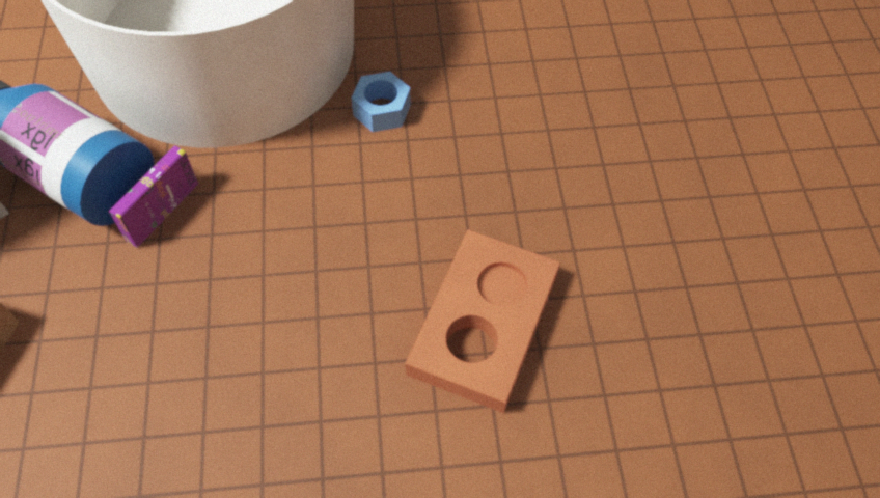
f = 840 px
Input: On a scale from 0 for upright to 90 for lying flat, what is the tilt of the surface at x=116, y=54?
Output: 3 deg.
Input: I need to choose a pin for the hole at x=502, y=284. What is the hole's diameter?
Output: 2.7 centimeters.
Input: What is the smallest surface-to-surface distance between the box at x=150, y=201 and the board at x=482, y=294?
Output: 16.3 centimeters.
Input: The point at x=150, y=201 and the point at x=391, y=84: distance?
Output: 16.2 centimeters.
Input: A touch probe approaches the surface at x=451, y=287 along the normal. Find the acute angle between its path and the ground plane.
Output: 90 deg.
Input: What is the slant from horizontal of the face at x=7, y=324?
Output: 90 deg.
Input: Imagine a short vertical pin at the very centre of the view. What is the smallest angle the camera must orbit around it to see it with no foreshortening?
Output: 59 deg.
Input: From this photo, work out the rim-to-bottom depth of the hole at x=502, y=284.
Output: 0.4 centimeters.
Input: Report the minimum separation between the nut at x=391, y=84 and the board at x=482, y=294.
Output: 9.4 centimeters.
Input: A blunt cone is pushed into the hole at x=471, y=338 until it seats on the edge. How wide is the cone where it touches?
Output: 2.7 centimeters.
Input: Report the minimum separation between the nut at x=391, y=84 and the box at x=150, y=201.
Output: 10.5 centimeters.
